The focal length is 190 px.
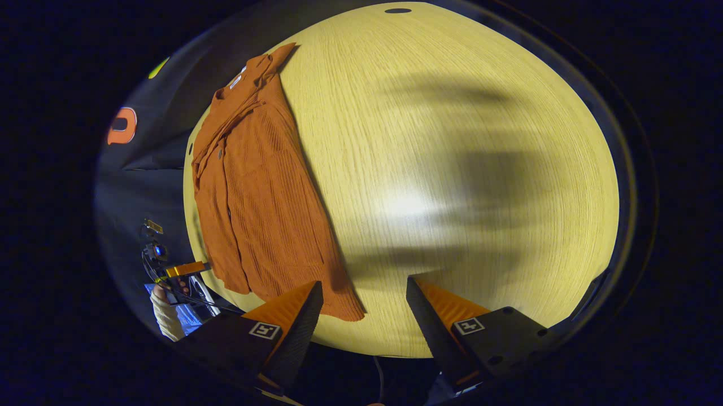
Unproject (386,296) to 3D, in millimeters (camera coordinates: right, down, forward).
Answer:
(23, 97, 156)

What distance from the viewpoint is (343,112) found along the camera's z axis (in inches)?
6.42

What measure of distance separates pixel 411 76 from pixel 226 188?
33.4cm

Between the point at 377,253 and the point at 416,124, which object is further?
the point at 377,253

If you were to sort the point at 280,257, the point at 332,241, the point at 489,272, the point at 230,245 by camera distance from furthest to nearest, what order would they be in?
the point at 230,245 > the point at 280,257 > the point at 332,241 > the point at 489,272

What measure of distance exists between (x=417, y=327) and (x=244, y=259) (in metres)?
0.276

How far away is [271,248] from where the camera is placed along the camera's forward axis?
0.691 ft

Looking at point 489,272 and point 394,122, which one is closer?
point 489,272

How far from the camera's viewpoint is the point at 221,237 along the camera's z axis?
27.3 cm

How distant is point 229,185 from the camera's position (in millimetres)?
251

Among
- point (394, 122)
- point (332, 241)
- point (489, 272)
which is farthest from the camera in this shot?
point (332, 241)

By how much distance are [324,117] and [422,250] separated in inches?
7.07

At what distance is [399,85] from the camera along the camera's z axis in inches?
5.38

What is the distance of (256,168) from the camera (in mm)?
216

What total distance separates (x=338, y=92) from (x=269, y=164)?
130 mm

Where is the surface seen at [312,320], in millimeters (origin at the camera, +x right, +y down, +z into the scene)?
(-35, 90, 101)

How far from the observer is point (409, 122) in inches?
5.39

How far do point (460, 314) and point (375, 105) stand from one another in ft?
0.657

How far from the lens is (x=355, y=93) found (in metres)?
0.157

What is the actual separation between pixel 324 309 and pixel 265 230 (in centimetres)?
13.5

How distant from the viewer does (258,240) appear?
219mm

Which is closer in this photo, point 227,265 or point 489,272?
point 489,272

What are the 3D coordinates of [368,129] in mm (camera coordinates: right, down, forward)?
(5, -81, 153)
